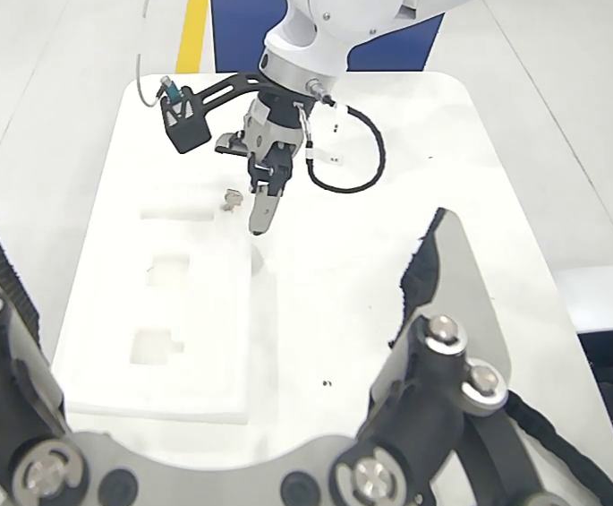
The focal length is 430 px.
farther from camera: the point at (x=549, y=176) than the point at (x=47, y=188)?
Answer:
yep
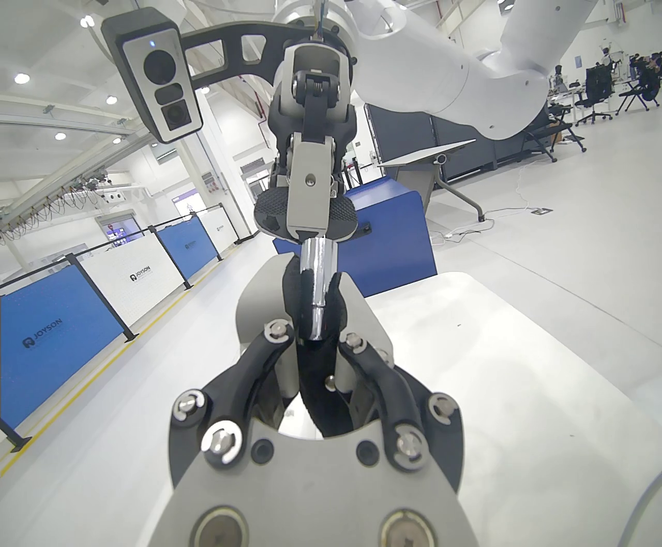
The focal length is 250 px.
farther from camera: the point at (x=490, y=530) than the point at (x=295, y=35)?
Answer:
yep
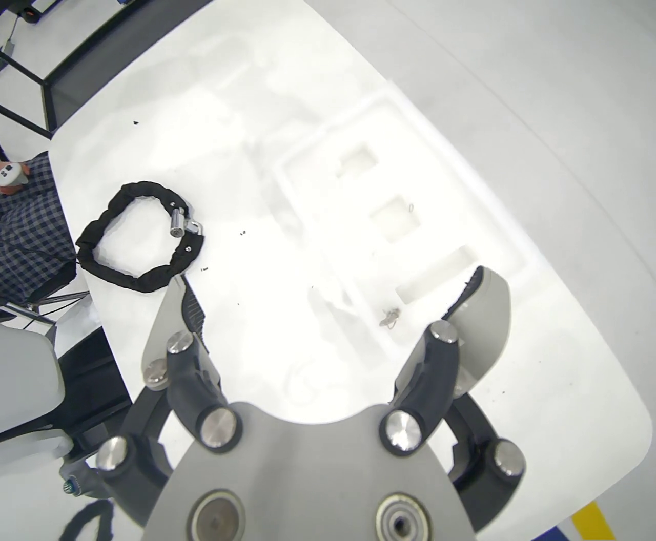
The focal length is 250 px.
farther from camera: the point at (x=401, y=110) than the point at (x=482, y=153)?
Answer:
nope
